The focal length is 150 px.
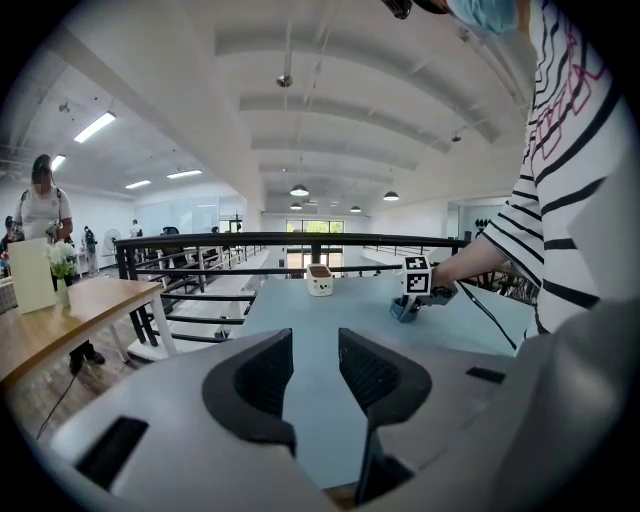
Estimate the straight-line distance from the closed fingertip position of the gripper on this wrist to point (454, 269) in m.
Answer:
0.373

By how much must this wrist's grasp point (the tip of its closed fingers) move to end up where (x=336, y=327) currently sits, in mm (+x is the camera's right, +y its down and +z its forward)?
(37, 153, 302)

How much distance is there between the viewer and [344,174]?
17.619 feet

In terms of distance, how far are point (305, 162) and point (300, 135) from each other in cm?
127.6

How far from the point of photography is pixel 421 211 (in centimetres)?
498.3

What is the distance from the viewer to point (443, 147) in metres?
3.313

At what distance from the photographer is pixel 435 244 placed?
119.0cm

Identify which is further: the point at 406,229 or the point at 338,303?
the point at 406,229

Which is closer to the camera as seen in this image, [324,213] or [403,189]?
[403,189]

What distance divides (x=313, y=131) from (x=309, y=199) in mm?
3266

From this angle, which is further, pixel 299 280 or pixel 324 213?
pixel 324 213

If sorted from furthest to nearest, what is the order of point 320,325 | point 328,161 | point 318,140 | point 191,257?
point 328,161, point 318,140, point 191,257, point 320,325

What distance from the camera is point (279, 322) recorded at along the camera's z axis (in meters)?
0.425

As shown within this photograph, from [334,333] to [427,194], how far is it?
6.218 meters

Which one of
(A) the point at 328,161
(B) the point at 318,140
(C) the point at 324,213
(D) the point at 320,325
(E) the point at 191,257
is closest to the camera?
(D) the point at 320,325

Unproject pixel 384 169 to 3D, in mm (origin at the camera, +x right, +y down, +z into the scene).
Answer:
(2457, -3362, 5113)

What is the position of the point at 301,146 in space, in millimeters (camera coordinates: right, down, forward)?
(-597, -3404, 4049)

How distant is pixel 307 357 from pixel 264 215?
273.29 inches

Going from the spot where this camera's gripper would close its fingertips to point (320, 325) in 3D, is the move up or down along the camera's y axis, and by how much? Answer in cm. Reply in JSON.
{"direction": "down", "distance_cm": 15.1}

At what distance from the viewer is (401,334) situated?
0.365 meters

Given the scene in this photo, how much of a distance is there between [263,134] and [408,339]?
17.059ft

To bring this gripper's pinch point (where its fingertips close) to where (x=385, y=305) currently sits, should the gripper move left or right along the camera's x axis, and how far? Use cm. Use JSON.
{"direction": "right", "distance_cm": 24.0}

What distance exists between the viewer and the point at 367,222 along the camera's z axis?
22.705 feet

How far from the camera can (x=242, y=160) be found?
3408mm

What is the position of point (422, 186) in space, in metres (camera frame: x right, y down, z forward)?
(3.773, -2.599, 4.697)

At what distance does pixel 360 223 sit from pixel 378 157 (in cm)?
322.4

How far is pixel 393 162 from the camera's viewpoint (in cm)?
462.3
